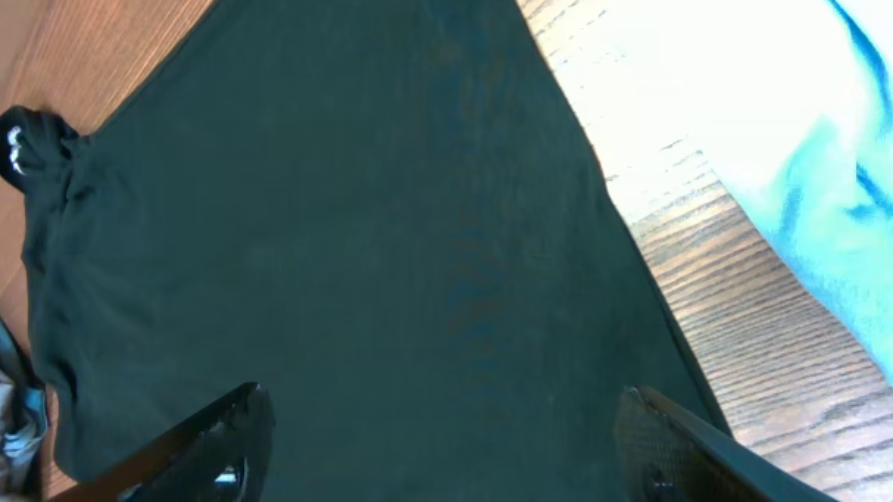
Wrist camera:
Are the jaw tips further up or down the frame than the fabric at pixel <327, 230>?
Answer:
The jaw tips are further down in the frame.
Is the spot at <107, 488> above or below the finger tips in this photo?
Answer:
The spot at <107, 488> appears below the finger tips in the photo.
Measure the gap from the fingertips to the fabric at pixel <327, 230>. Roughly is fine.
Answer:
Something like 0.25 m.
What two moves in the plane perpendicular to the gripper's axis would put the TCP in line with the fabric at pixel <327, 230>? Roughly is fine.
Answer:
The gripper should go 0.08 m to the left and 0.06 m down.
